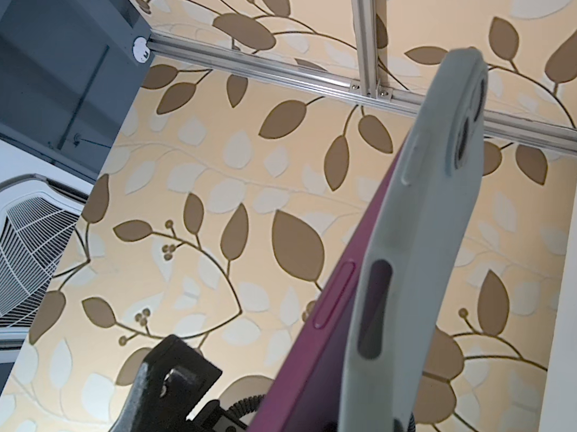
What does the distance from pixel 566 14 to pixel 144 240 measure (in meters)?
0.82

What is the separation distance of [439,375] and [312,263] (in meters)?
0.30

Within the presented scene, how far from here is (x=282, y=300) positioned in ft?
2.34

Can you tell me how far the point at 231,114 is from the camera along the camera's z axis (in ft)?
2.83

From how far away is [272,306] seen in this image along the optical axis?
71.5cm

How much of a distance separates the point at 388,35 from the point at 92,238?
0.71m

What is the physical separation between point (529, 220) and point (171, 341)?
68.9 centimetres

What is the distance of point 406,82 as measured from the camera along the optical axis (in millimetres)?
703

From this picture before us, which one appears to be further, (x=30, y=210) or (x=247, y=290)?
(x=30, y=210)

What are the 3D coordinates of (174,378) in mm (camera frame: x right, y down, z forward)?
(-50, 71, 180)

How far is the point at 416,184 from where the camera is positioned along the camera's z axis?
8.4 cm

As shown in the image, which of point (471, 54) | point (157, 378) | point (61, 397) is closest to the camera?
point (471, 54)

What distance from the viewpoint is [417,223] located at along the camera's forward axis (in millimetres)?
80

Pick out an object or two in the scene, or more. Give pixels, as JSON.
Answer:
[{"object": "pale grey soft phone case", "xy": [414, 255]}]

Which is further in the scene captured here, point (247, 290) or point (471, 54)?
point (247, 290)

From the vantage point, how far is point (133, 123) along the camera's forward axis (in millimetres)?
920

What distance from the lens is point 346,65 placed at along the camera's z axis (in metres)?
0.74

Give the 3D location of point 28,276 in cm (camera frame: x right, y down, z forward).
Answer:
(-128.3, 29.9, 216.1)
